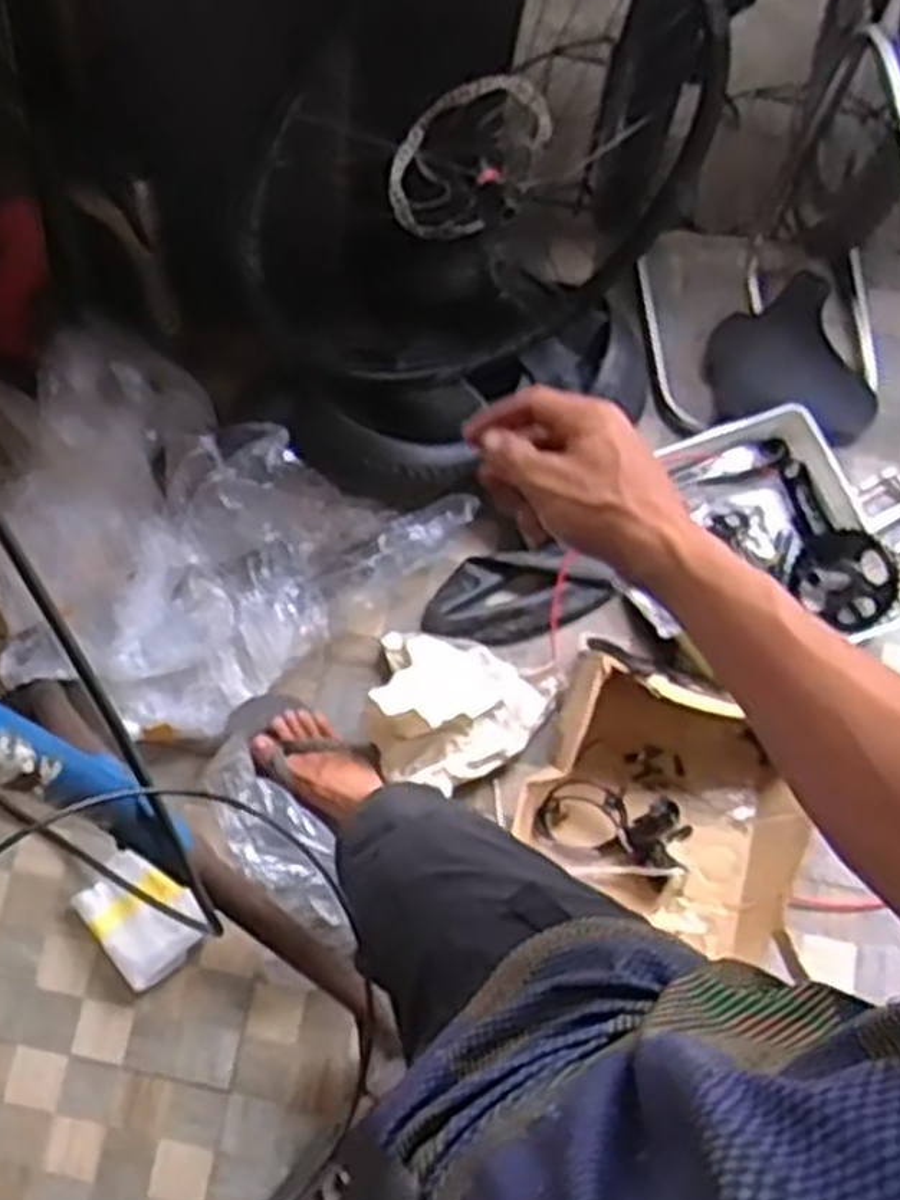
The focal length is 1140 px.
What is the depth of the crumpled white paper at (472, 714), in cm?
143.1
